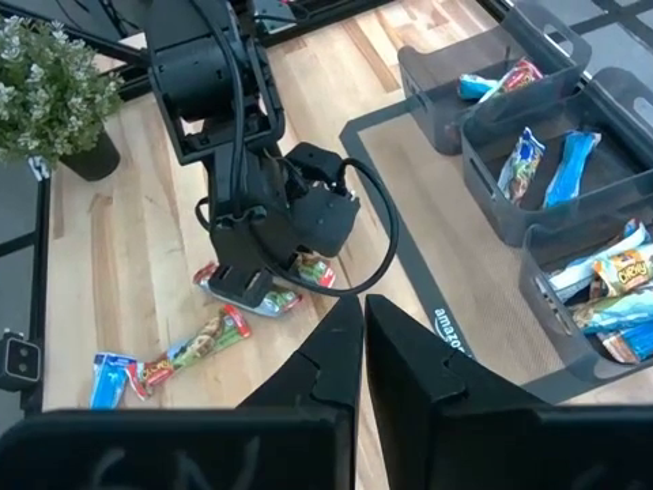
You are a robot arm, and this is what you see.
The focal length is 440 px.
The point at [249, 75] closer than the point at [476, 328]?
Yes

Which one is less deep in the scene, the point at [93, 129] or the point at [268, 29]?
The point at [93, 129]

What's the camera depth reading for the point at [278, 64]? [cm] Round it.
71 centimeters

How far off is the point at [517, 199] from whoever took this picture? [cm] Round it.
48 centimeters

how far is the point at [208, 63] from the point at [268, 29] in real life
[cm] Round it.
49 centimeters

